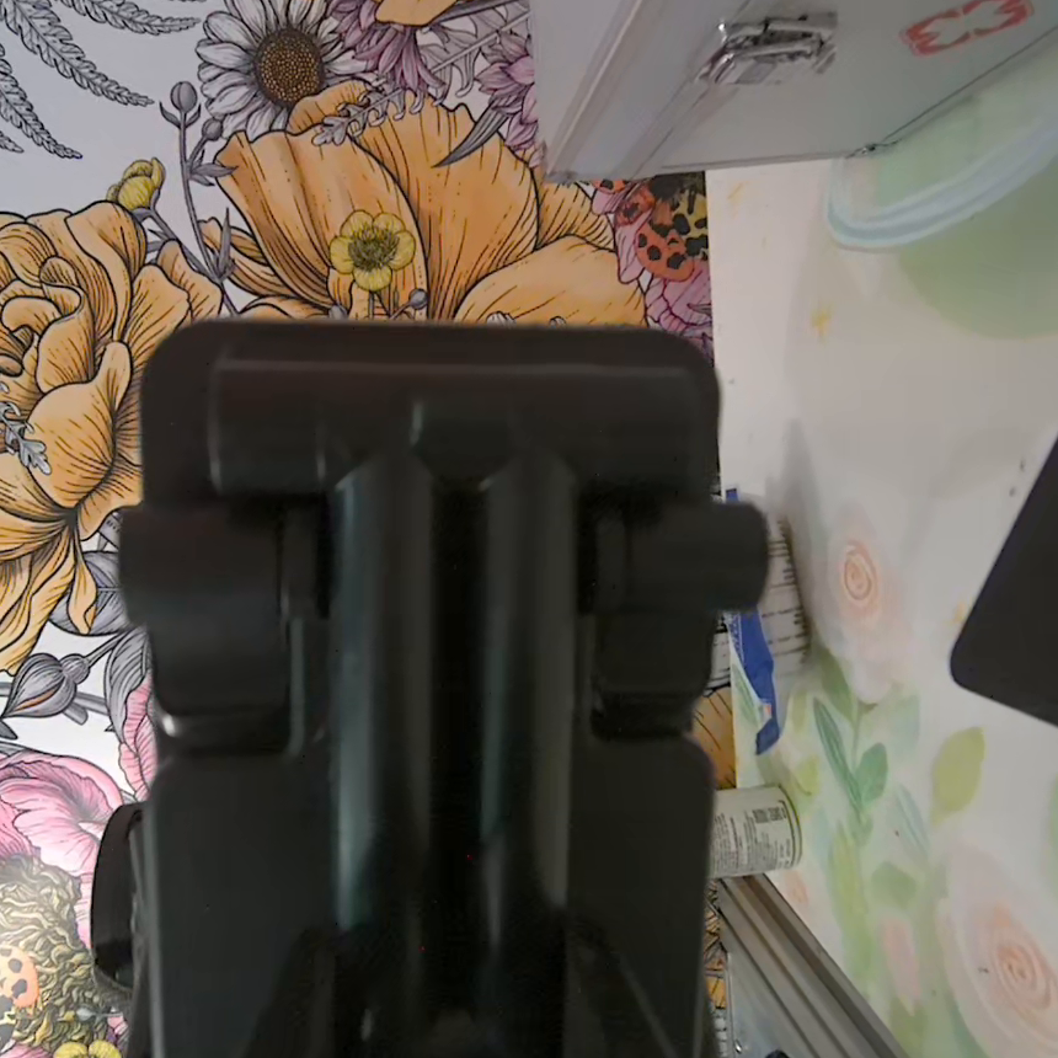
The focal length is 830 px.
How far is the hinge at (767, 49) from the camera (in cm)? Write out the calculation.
True span ≈ 3.8 cm
Edges: (709, 56), (833, 43)
Apparent span = √((833 - 709)² + (56 - 43)²) = 125 px
Distance from the camera = focal length · true span / apparent span = 830 · 3.8 / 125 = 25.2 cm
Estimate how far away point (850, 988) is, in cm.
49.1
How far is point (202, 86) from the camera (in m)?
0.629
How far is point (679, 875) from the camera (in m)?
0.092
